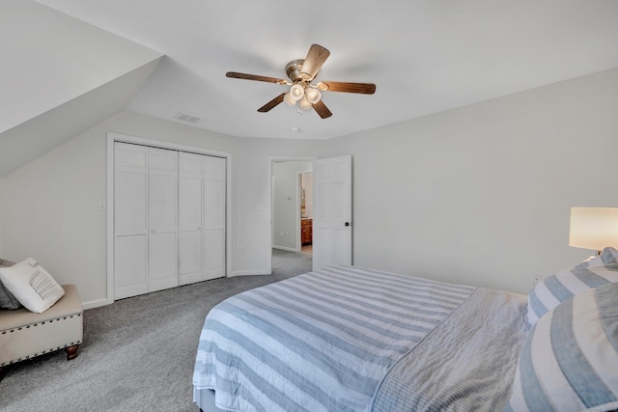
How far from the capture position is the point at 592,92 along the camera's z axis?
239 centimetres

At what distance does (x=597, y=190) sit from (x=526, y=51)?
57.6 inches

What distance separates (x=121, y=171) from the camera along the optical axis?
3.29 m

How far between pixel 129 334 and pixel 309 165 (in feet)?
16.7

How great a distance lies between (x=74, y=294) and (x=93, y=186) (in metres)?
1.34

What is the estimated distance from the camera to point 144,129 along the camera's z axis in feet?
11.3

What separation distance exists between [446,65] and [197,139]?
3403 millimetres

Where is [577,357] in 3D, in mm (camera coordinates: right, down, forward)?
(703, 396, 672)

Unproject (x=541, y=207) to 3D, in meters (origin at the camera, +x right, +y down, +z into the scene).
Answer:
(2.40, 0.02, 2.66)

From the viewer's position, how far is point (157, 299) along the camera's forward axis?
130 inches

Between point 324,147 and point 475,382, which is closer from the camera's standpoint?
point 475,382

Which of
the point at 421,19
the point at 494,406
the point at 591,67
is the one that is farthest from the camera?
the point at 591,67

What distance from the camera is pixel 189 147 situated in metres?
3.88

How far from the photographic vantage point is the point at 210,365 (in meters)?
1.41

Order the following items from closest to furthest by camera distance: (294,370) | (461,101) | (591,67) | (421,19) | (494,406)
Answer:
(494,406) < (294,370) < (421,19) < (591,67) < (461,101)

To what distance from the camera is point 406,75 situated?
2447 mm

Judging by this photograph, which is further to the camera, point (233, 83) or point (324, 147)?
point (324, 147)

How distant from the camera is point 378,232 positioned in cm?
395

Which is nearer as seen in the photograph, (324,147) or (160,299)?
(160,299)

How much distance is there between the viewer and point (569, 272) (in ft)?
4.33

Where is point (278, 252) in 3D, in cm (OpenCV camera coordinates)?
(-78, 119, 661)

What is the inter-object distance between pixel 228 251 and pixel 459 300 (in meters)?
3.59

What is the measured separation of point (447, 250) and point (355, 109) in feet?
7.03
